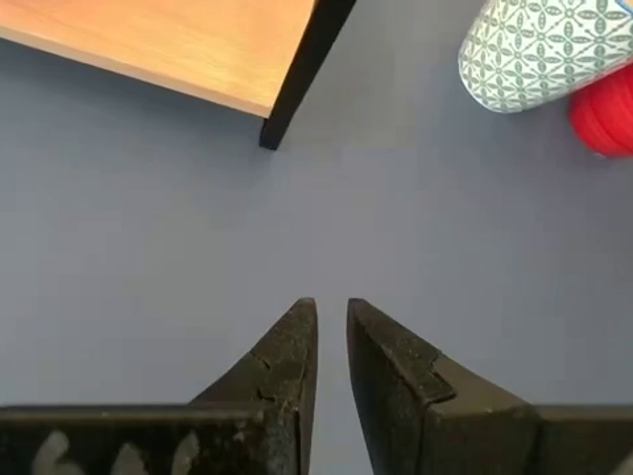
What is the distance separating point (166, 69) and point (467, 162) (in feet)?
0.614

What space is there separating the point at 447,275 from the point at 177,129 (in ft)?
0.585

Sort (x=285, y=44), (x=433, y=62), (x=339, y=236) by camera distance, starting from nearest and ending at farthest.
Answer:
1. (x=285, y=44)
2. (x=339, y=236)
3. (x=433, y=62)

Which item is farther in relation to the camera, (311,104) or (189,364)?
(311,104)

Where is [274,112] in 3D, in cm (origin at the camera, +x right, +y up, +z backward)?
(-2.0, 5.9, -20.1)

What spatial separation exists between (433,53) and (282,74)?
0.127 metres

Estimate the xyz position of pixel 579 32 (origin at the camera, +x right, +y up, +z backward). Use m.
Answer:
(0.121, 0.095, -0.203)

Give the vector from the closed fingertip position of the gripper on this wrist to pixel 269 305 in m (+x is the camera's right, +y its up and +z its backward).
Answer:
(-0.030, -0.017, -0.121)

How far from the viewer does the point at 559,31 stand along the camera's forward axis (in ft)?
0.684

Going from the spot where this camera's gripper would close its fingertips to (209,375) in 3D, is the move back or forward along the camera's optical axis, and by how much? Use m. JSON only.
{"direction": "forward", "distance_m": 0.108}

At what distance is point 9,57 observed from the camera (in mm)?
214

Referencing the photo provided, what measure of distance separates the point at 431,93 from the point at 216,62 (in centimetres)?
14.5

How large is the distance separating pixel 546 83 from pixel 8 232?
0.961ft

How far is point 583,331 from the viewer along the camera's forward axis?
280 mm

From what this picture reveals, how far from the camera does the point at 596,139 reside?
288 millimetres

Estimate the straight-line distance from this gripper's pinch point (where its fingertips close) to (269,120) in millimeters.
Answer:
131

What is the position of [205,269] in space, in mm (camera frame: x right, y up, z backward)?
(-60, -17, -225)

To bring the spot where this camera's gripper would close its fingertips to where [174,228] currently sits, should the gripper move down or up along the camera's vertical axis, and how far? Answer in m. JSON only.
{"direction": "up", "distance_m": 0.025}

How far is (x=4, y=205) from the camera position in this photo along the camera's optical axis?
0.669ft

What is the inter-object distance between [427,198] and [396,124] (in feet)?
0.163

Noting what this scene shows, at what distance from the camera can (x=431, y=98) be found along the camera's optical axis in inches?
10.91

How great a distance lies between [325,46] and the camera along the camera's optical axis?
147 millimetres

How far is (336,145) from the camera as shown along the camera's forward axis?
255mm

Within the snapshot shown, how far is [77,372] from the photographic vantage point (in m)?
0.202

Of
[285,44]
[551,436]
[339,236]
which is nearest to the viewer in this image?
[551,436]

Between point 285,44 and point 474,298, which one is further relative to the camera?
point 474,298
